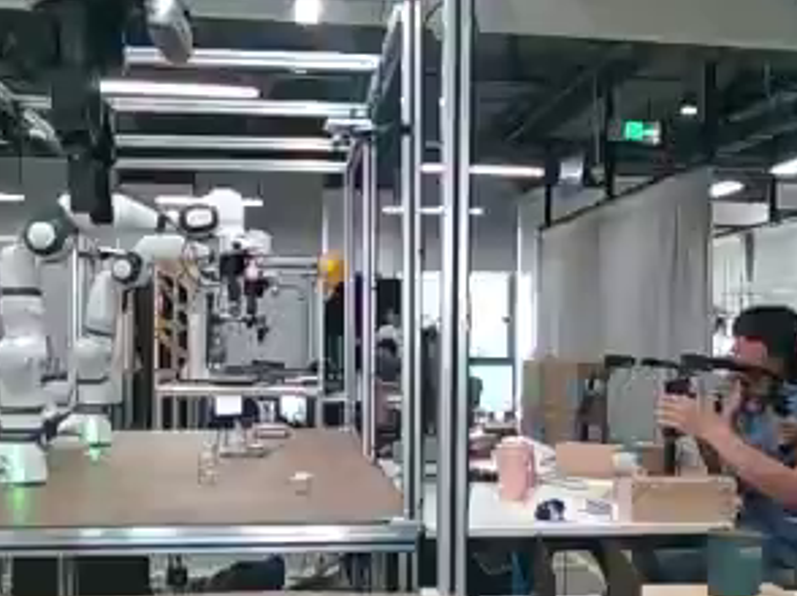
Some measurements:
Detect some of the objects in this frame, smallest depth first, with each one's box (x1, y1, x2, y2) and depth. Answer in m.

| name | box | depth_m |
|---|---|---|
| wooden box | [615, 477, 740, 528] | 2.486 |
| pink cup | [493, 439, 537, 501] | 2.772 |
| wooden box | [556, 442, 621, 480] | 2.968 |
| cardboard box | [520, 358, 605, 444] | 6.416 |
| green exit sign | [621, 119, 661, 146] | 6.668 |

